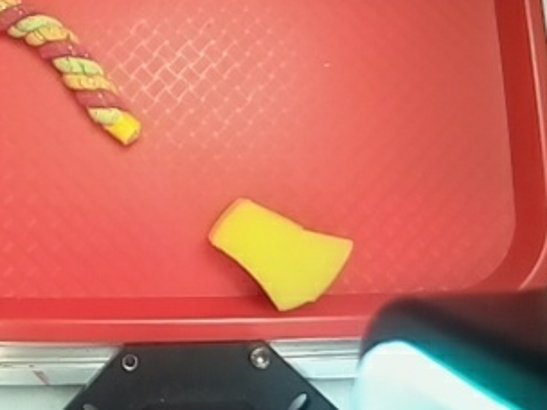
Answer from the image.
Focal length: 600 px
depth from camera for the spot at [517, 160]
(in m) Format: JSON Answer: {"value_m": 0.32}
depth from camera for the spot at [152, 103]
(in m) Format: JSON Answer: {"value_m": 0.29}
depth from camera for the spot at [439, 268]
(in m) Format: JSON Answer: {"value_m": 0.32}
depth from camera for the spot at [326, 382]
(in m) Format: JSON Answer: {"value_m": 0.30}
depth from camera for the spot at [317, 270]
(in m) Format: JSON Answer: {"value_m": 0.27}
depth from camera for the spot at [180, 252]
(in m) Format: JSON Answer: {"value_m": 0.29}
